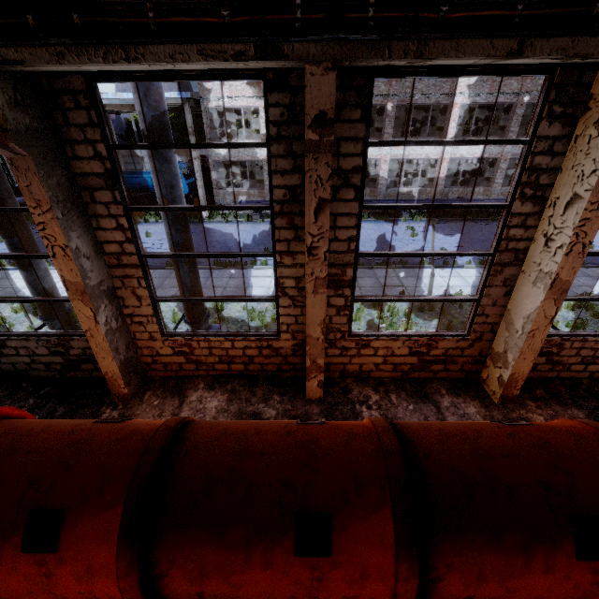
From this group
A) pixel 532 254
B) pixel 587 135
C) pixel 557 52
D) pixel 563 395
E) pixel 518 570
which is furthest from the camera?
pixel 563 395

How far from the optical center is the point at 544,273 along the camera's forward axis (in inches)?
223

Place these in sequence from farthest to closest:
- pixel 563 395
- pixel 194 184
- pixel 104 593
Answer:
pixel 194 184
pixel 563 395
pixel 104 593

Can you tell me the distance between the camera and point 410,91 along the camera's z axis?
20766 millimetres

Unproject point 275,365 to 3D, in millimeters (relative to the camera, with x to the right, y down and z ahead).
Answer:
(-610, 1687, 7656)

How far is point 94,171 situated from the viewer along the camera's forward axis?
5430 mm

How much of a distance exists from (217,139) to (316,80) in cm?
2172

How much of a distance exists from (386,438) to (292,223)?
13.2 ft

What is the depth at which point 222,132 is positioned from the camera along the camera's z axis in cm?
2578

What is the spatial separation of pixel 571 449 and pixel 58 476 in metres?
6.33

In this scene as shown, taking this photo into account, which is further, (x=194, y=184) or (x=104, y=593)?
(x=194, y=184)

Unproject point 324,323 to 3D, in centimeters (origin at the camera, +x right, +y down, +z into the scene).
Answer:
(50, 48, 603)

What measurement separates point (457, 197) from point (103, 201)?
25579 mm

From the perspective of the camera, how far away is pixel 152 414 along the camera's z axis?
683cm

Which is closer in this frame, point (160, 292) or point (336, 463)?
point (336, 463)

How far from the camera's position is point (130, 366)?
23.6ft

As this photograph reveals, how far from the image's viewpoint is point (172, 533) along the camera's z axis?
330 centimetres

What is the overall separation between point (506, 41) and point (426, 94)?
21.4 metres

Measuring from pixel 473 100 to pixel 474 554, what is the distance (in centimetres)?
2645

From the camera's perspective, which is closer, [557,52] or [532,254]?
[557,52]

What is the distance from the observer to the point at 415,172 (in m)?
32.8

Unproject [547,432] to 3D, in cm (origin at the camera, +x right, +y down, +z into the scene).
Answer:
(337, 181, 407)

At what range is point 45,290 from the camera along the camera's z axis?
7.92 m
